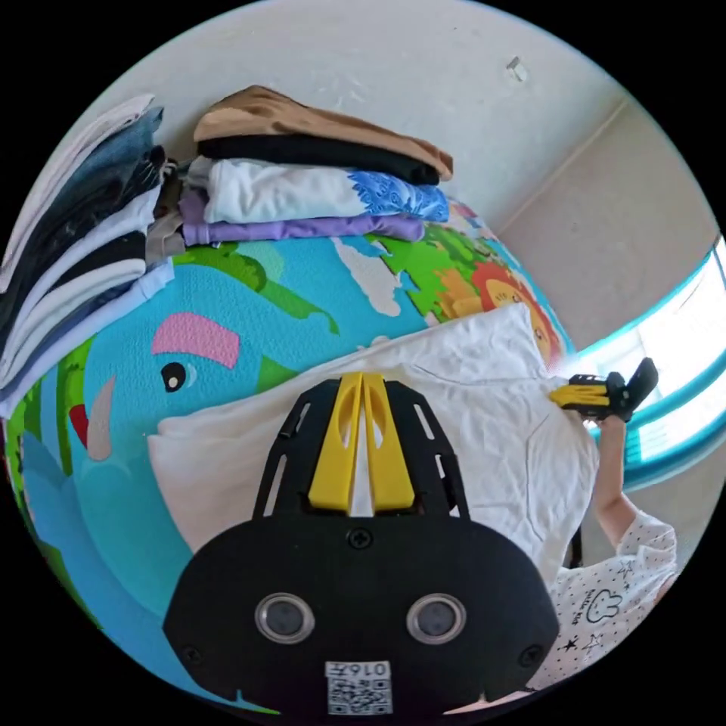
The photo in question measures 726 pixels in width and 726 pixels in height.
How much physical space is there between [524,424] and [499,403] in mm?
56

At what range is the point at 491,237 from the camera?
74.5 centimetres

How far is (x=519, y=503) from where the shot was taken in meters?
0.200

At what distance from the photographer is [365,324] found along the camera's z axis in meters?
0.269

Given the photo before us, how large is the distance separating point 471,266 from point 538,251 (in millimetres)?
1529

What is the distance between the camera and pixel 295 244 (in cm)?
28.5

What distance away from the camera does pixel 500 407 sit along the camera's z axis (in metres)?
0.242

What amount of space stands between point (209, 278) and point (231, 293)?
4.1 cm

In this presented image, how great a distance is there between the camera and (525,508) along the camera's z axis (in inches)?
7.93

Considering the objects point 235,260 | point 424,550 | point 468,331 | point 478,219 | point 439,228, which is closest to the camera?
point 424,550

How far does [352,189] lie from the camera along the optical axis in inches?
9.25

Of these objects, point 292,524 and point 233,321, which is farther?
point 233,321

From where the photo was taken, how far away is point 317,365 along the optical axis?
0.727 feet

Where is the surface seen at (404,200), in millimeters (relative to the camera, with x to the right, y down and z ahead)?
(63, -273, 276)

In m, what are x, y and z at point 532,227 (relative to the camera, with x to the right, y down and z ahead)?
(1.363, -1.164, 1.168)

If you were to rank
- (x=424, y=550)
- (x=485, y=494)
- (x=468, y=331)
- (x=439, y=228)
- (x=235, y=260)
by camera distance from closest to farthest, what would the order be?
(x=424, y=550) < (x=485, y=494) < (x=235, y=260) < (x=468, y=331) < (x=439, y=228)

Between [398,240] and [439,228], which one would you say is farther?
[439,228]

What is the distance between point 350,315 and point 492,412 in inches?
8.60

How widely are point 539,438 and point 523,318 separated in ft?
0.896

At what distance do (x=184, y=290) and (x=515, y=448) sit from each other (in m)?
0.457

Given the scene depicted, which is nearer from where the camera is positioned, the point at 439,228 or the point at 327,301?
the point at 327,301

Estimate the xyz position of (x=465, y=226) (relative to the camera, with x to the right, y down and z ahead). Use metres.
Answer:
(0.391, -0.563, 0.669)

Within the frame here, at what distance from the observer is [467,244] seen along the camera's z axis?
0.562 metres
